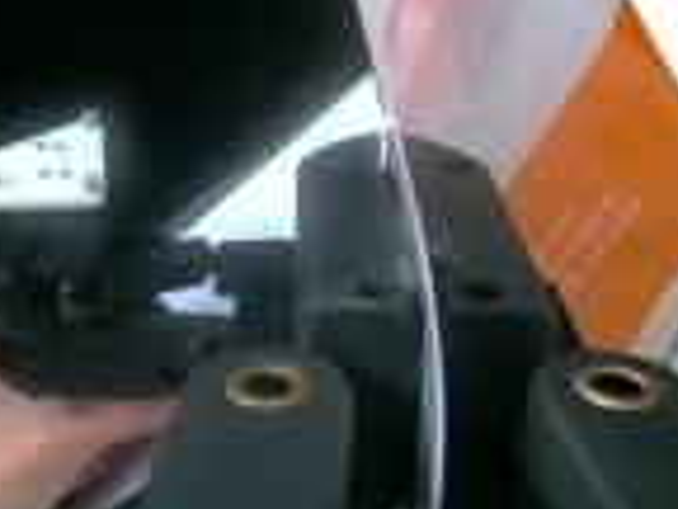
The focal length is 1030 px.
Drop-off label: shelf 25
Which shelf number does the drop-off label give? Shelf 25
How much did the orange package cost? The photo can't tell me what it cost.
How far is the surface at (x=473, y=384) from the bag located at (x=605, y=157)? Approx. 7.2 centimeters.
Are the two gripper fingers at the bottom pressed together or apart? Apart
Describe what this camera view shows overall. Dark gripper parts with brass-rimmed holes fill the lower part of the view, with a thin, pale edge running between them. Part of an orange and whitish package with pale lettering is on the right. Bare skin, probably part of a person's hand, shows at the lower left beside some black equipment.
